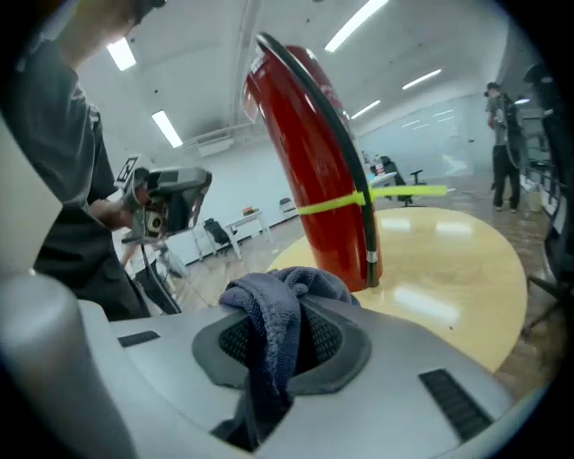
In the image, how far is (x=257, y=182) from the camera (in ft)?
14.239

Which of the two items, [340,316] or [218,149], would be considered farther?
[218,149]

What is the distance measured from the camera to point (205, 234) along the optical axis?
12.420ft

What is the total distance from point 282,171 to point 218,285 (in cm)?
405.0

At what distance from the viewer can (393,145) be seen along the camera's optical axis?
400.3cm

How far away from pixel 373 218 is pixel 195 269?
13.381 feet

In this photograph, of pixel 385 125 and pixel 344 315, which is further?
pixel 385 125

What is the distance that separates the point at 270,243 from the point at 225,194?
7.386 feet

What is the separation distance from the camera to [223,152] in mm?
3857

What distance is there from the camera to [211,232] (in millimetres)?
3470

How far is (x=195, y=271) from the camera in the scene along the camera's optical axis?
3.069 meters

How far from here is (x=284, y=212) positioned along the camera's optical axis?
4524mm

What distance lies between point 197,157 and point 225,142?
3.550ft

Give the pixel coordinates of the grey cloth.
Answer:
[266, 359]

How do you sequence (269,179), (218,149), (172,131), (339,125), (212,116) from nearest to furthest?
1. (339,125)
2. (172,131)
3. (212,116)
4. (218,149)
5. (269,179)

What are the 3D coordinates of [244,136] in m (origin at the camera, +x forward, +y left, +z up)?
(3.572, 1.236, 2.778)

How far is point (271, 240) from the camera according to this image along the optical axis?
9.838 ft

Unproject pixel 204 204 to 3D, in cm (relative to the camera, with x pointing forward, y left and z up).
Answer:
(378.8, 246.4, 71.7)
